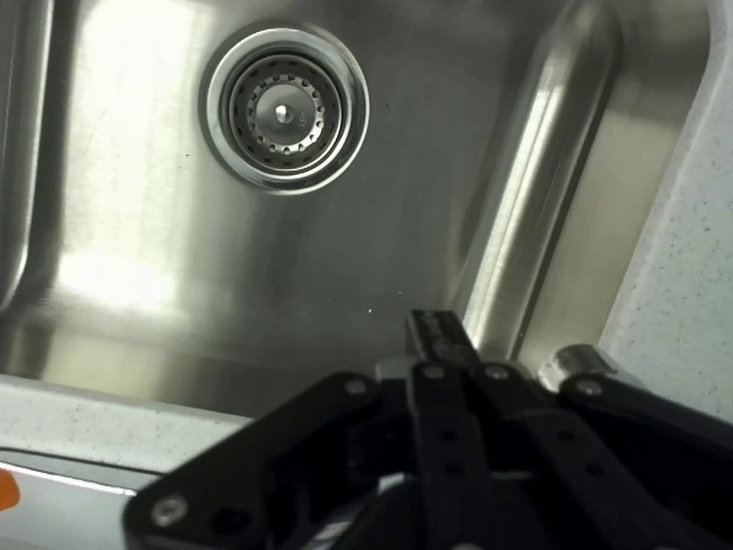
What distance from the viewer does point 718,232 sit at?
0.970 ft

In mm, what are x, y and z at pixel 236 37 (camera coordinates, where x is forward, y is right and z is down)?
(384, -91, -165)

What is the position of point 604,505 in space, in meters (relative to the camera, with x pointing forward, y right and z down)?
(0.081, 0.033, 0.032)

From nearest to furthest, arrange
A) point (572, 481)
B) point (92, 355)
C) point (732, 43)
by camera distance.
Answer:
point (572, 481), point (732, 43), point (92, 355)

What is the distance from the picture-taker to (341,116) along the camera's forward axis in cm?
41.5

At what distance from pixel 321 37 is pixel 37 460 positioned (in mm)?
317

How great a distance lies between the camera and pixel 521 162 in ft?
1.35

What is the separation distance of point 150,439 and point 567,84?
346mm

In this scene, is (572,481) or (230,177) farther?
(230,177)

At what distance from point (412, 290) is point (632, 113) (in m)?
0.19

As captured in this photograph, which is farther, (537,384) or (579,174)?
(579,174)

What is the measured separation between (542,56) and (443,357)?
0.33m

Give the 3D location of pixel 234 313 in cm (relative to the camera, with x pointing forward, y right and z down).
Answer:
(43.4, -10.4, 3.0)

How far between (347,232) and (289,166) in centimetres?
6.7

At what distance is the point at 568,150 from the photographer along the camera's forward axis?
1.302ft

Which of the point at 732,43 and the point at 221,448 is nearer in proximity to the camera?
the point at 221,448

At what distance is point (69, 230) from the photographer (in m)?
0.40

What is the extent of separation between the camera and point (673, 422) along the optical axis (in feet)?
0.37

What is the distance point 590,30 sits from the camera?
37.6 centimetres

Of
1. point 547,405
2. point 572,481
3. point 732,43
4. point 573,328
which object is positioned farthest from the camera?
point 573,328

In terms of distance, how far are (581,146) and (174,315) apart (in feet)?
1.05

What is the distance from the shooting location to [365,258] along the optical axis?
438 mm

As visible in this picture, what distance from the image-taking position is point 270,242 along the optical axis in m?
0.43
